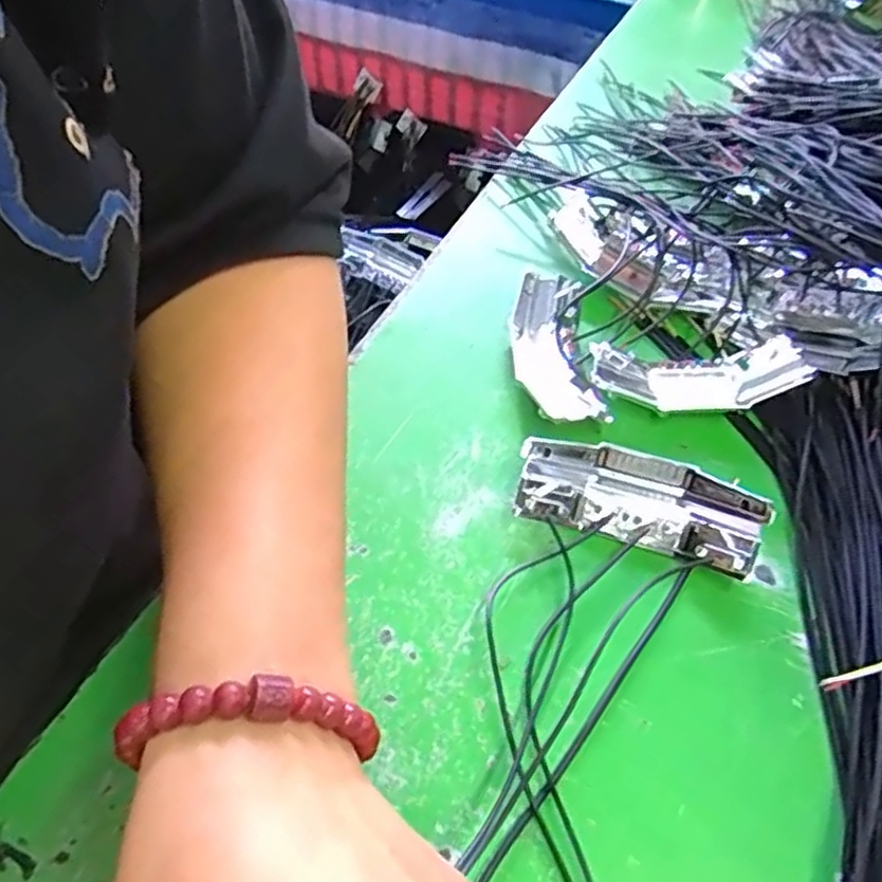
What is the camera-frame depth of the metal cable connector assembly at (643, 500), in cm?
31.4
